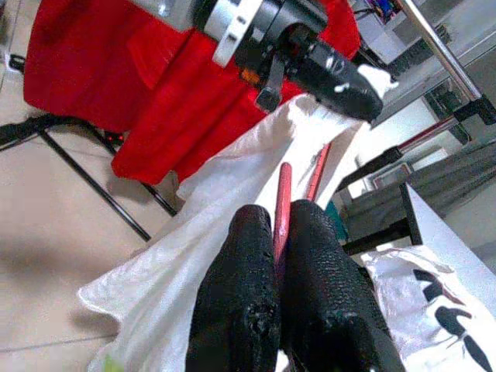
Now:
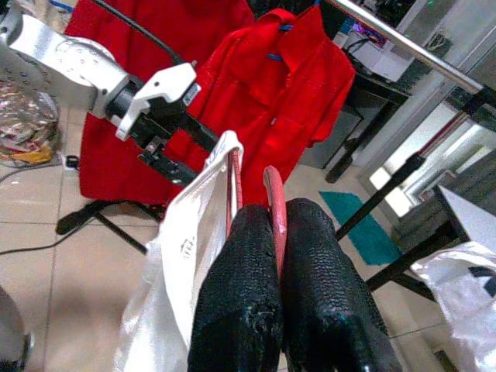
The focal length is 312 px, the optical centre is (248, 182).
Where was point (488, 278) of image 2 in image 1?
[429, 283]
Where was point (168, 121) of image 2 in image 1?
moved
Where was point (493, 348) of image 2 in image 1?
[417, 349]
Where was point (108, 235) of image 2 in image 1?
[51, 157]
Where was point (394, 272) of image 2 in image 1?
hidden
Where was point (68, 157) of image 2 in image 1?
[13, 56]
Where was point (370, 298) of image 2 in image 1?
on the gripper
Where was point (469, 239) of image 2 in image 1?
[421, 243]
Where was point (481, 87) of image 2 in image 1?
[478, 95]
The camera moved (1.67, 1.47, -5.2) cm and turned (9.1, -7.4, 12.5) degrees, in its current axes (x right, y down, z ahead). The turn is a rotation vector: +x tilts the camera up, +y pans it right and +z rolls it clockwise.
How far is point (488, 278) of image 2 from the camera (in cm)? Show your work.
Match in image 1: (429, 283)
Lens distortion: small
Corrected for the turn = (429, 283) rotated by (-9.1, 7.4, -12.5) degrees = (528, 299)
Parallax in x = 528 − 488 = 40 px
Pixels from centre = 528 − 248 = 280 px
Depth = (focal length × move right − pixels from centre × move ahead) ÷ parallax = (312 × 1.67 − 280 × (-5.2)) ÷ 40 = (521.04 − (-1456)) ÷ 40 = 1977.04 ÷ 40 = 49.4 cm
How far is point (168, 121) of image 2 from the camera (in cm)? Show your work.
Match in image 1: it moved, so can't triangulate
Depth by eye ≈ 31.0 cm
